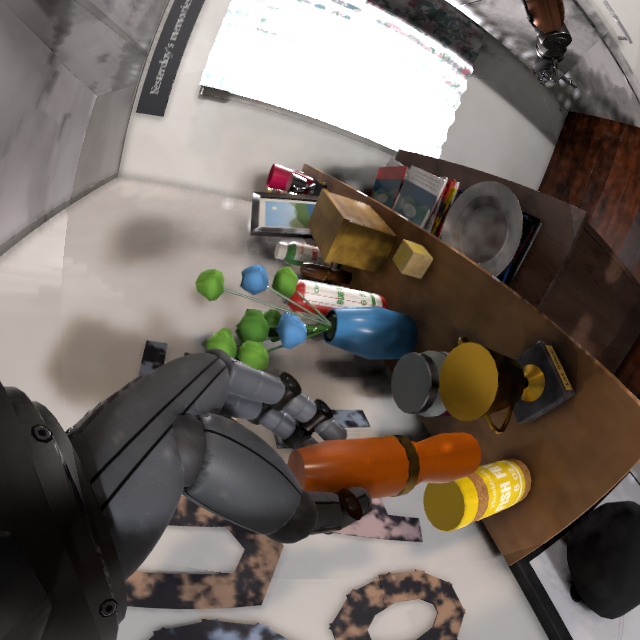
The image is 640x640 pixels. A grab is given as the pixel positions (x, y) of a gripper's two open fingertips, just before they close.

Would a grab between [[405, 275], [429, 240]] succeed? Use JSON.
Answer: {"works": true}

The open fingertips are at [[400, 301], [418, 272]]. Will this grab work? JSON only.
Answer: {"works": false, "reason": "finger_hits_object"}

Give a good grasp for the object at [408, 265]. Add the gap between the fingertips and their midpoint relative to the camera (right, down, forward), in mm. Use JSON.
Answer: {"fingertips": [[412, 283], [429, 242]], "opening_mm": 68, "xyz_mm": [153, -86, 479]}

